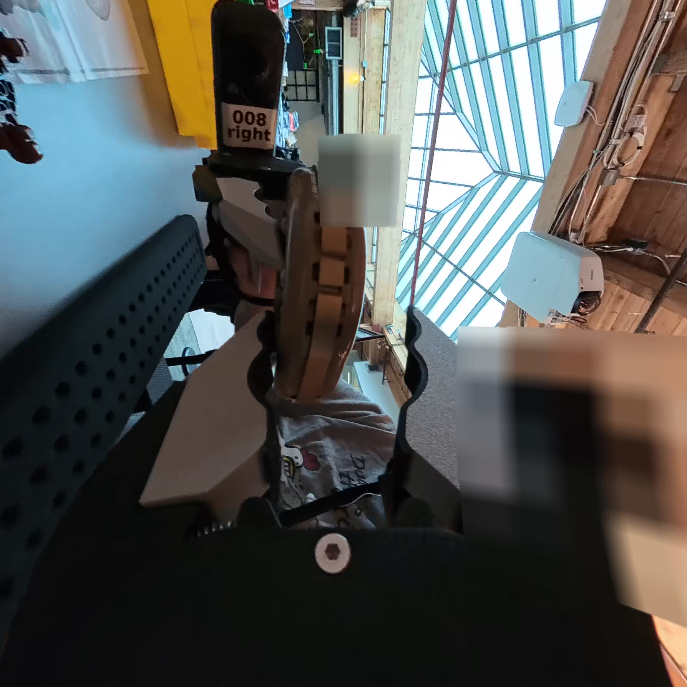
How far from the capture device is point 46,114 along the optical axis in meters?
0.219

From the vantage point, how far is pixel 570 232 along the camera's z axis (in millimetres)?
2436

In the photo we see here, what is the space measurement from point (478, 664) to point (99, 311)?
28.8cm

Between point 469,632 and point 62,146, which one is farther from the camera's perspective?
point 62,146

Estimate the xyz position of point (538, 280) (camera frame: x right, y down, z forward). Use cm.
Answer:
(140.1, -45.5, 222.1)

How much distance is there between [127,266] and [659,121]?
3346 mm

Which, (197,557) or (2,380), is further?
(2,380)

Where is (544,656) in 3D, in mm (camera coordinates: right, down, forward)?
(26, 40, 41)

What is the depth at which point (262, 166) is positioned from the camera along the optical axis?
0.215 m

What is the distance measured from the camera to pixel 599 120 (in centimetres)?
205.4

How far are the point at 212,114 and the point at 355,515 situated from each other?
0.608 meters

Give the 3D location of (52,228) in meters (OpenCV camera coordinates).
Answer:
(-0.208, -0.083, 0.218)

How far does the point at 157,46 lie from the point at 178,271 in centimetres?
34.4

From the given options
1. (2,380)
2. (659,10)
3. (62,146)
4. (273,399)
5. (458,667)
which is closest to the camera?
(458,667)

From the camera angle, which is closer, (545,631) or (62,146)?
(545,631)

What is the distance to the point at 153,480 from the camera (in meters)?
0.065

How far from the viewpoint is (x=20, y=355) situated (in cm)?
17.8

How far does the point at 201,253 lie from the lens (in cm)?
50.2

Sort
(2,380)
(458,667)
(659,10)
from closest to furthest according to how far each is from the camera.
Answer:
(458,667) < (2,380) < (659,10)

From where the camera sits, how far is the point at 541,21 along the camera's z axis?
4645 millimetres

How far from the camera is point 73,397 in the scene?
0.645ft

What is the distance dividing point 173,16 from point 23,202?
16.90 inches

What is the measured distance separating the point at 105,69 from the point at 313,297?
39.2 cm
